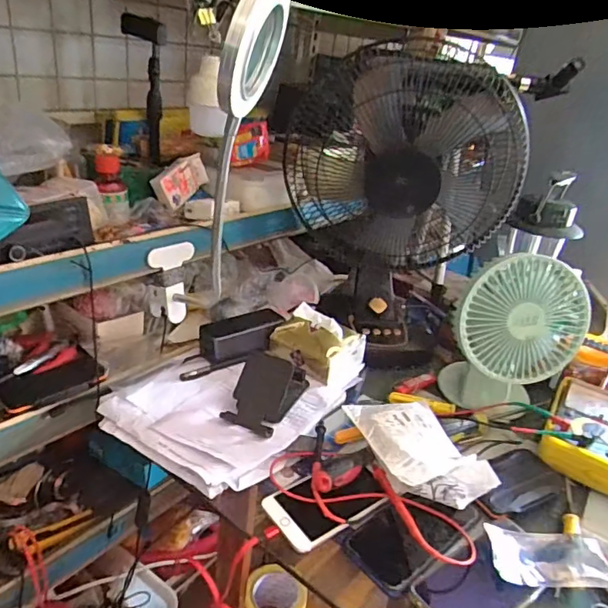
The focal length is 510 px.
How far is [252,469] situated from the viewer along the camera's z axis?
58.8 centimetres

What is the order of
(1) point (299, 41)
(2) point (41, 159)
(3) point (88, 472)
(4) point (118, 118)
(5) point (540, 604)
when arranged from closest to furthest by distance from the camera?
(5) point (540, 604), (2) point (41, 159), (4) point (118, 118), (3) point (88, 472), (1) point (299, 41)

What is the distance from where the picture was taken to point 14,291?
556 millimetres

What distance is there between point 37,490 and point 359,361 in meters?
0.558

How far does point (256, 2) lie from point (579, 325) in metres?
0.563

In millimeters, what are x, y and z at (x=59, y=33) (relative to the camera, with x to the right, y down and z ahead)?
(-369, -409, 777)

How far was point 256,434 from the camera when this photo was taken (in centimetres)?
62.5

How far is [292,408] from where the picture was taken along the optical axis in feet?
2.235

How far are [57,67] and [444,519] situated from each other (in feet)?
2.758

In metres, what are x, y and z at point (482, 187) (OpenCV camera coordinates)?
(0.242, -0.158, 0.695)

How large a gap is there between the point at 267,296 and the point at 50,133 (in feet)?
1.441

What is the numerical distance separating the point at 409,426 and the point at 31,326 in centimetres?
58.8

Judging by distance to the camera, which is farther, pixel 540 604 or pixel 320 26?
pixel 320 26

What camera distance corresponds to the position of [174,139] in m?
0.932

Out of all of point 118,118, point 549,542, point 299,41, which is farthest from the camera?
point 299,41

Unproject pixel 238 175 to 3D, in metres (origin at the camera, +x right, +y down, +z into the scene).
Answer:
(-0.103, -0.204, 0.812)

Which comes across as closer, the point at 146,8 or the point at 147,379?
the point at 147,379

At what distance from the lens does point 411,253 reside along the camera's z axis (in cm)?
77.5

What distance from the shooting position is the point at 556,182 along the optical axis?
34.96 inches

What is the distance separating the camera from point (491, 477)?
589 mm

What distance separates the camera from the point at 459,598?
20.70 inches

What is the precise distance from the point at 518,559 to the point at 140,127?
827 mm

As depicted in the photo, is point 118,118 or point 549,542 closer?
point 549,542
